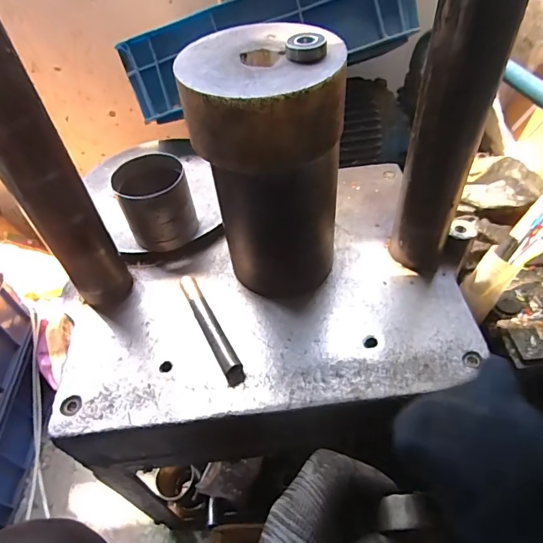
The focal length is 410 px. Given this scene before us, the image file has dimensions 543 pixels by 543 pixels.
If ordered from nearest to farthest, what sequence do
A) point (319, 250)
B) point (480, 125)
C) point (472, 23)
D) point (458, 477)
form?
1. point (458, 477)
2. point (472, 23)
3. point (480, 125)
4. point (319, 250)

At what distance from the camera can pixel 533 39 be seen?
830 mm

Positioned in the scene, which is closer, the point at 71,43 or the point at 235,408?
the point at 235,408

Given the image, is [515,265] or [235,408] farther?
[515,265]

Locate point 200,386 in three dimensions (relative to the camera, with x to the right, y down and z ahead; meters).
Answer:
(-0.075, 0.120, 0.435)

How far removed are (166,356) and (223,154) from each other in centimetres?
23.4

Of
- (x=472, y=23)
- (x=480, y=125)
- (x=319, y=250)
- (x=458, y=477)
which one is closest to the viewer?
(x=458, y=477)

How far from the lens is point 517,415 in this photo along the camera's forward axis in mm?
261

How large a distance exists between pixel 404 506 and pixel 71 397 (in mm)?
338

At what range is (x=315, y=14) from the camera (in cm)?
57.0

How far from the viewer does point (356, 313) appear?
0.478 meters

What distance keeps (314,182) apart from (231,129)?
0.099 metres

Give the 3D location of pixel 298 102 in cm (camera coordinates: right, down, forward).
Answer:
(2.1, -12.9, 31.6)

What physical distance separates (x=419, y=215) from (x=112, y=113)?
2.529 feet

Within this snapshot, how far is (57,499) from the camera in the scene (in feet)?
2.526

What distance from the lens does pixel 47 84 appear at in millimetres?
855

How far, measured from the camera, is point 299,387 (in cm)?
42.3

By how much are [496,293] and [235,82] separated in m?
0.412

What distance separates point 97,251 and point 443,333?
39.1 centimetres

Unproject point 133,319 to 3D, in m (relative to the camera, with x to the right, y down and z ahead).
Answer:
(-0.165, 0.058, 0.496)

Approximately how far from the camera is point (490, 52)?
330mm

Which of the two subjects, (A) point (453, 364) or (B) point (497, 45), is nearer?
(B) point (497, 45)

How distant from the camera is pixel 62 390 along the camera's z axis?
444 mm
